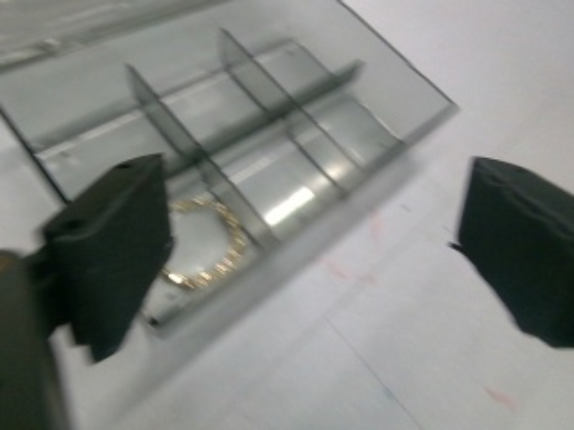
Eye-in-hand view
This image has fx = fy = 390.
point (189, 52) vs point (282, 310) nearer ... Point (282, 310)
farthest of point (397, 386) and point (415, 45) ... Point (415, 45)
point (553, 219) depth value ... 7.4 cm
